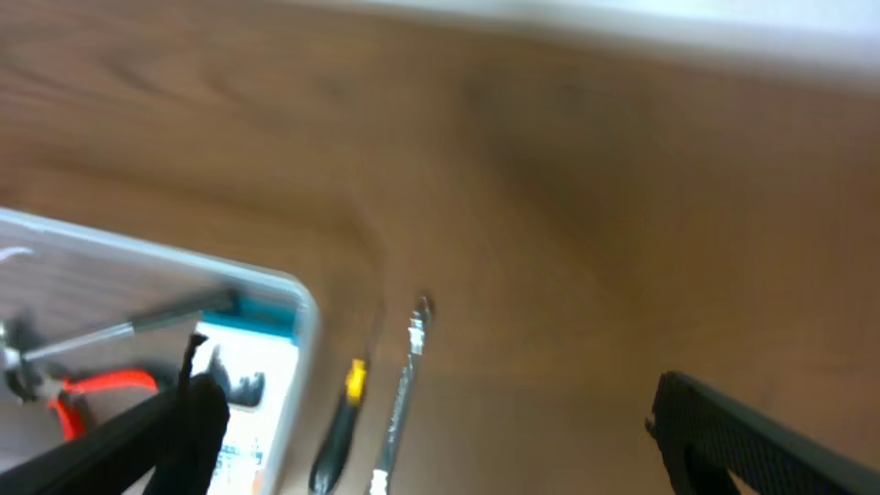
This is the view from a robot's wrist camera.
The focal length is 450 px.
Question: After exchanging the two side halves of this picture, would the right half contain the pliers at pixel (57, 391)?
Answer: Yes

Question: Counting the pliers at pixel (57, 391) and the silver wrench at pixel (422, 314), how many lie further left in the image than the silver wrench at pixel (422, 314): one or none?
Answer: One

